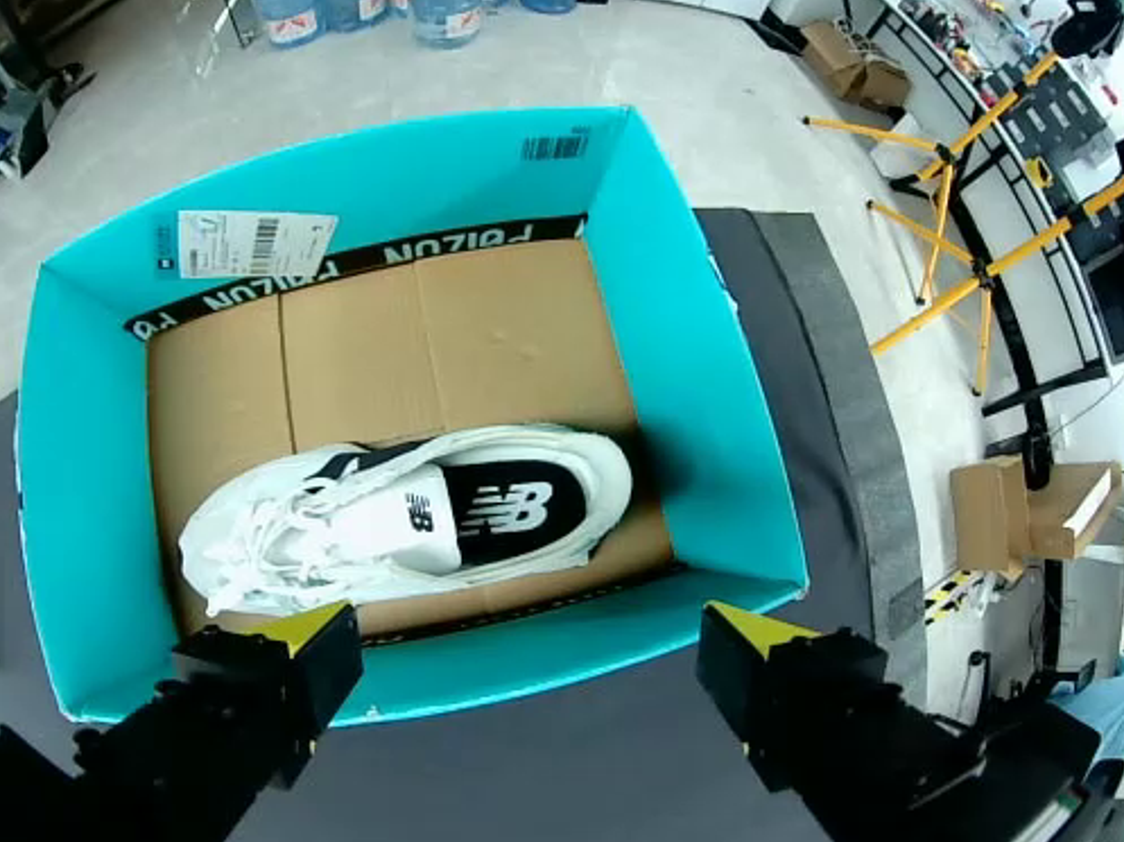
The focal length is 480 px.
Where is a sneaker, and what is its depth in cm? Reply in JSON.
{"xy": [489, 503], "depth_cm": 27.9}
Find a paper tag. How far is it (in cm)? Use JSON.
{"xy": [222, 243], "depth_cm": 24.7}
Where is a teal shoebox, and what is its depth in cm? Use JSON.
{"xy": [414, 191], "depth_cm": 26.7}
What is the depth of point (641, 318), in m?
0.30
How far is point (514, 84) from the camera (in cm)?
138.1
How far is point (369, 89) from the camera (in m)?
1.32
